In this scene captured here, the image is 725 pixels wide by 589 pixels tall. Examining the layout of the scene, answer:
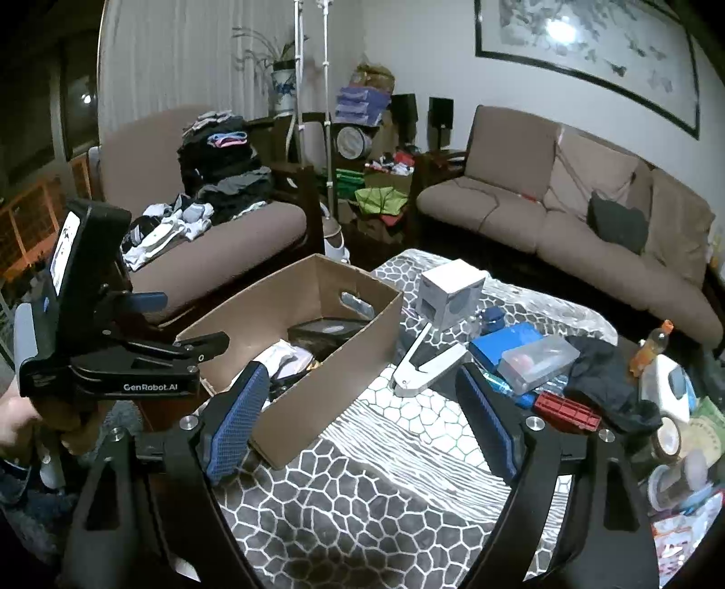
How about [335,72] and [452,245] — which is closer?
[452,245]

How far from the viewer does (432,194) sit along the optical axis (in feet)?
4.21

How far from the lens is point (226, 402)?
3.57 inches

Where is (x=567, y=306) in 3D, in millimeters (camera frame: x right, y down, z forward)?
(536, 36, 575)

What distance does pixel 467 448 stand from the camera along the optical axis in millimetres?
356

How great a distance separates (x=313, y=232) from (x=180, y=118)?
901mm

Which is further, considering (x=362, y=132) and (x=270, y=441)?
(x=362, y=132)

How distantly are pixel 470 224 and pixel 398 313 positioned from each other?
932 mm

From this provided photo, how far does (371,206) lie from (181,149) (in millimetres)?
1083

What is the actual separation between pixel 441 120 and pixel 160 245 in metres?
1.80

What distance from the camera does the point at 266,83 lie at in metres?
1.18

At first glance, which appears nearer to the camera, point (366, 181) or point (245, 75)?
point (245, 75)

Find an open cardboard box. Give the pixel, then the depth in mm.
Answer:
(335, 384), 349 mm

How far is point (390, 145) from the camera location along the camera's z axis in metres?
1.79

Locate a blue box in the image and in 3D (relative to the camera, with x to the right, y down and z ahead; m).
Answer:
(502, 343), at (0.275, 0.099, 0.482)

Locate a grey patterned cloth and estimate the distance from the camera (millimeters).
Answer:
(362, 498), 304 millimeters

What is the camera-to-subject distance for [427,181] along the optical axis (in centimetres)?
132.7

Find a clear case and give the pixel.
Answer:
(538, 363)

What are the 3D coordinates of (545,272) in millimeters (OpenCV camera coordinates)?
(826, -89, 1041)

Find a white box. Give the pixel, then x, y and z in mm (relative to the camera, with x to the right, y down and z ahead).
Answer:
[448, 289], at (167, -5, 505)

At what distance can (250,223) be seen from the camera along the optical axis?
942 mm

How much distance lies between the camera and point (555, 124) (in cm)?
111.9
